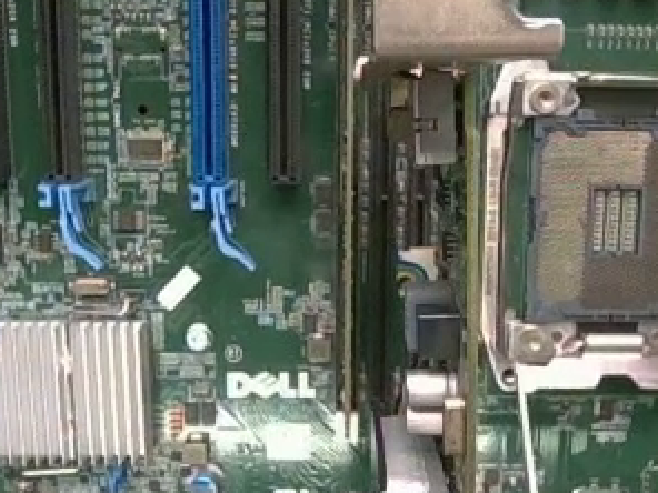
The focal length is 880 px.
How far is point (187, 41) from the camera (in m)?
0.242
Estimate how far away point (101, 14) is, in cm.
24.1
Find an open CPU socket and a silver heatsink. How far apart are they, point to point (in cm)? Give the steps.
Open CPU socket: pixel (614, 216), depth ≈ 25.4 cm
Silver heatsink: pixel (70, 391), depth ≈ 25.4 cm
Gap in the image plane ≈ 16.6 cm
Depth gap = 25.4 - 25.4 = 0.0 cm
Total distance = √(gap in the image plane² + depth gap²) = √(16.6² + 0.0²) = 16.6 cm
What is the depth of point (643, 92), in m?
0.248
